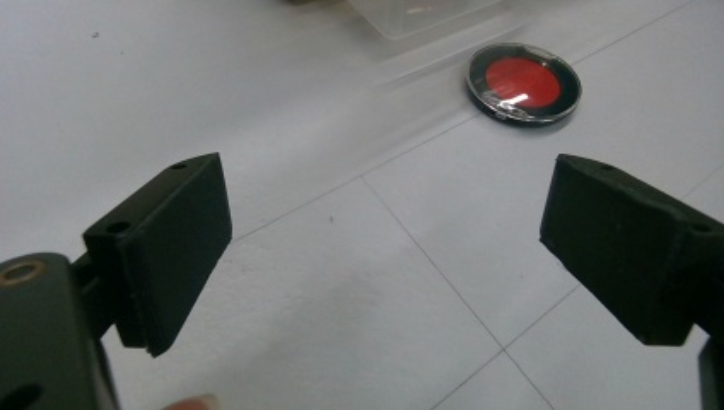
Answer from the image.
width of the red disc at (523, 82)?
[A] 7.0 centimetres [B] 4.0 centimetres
B

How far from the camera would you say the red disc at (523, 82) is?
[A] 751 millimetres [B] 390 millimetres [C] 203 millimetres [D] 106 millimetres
C

